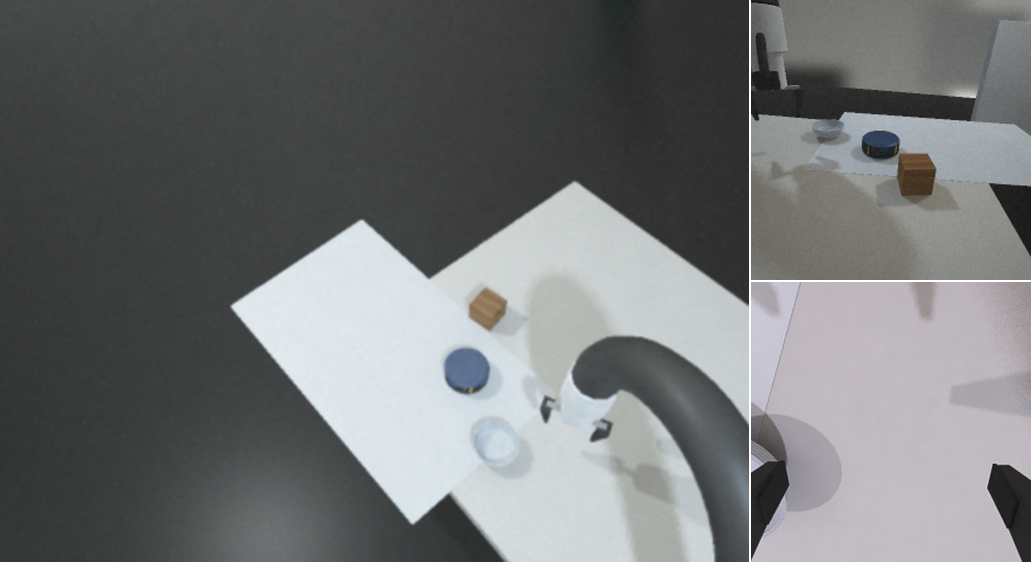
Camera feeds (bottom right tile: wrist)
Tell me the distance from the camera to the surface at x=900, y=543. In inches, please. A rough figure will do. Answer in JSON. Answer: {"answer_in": 8}
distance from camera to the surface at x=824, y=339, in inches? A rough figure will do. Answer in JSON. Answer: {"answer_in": 6}
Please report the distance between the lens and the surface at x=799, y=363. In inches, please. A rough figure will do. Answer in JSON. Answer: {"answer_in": 6}
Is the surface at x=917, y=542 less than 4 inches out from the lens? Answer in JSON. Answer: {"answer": false}
